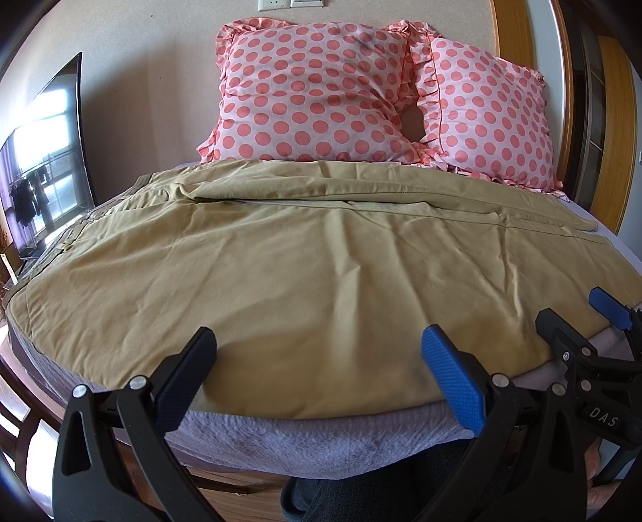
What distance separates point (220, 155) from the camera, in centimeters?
42.0 centimeters.
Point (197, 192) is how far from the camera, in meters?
0.245 meters.
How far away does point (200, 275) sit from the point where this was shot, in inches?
6.2 inches.
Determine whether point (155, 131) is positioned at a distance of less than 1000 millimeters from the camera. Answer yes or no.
Yes.
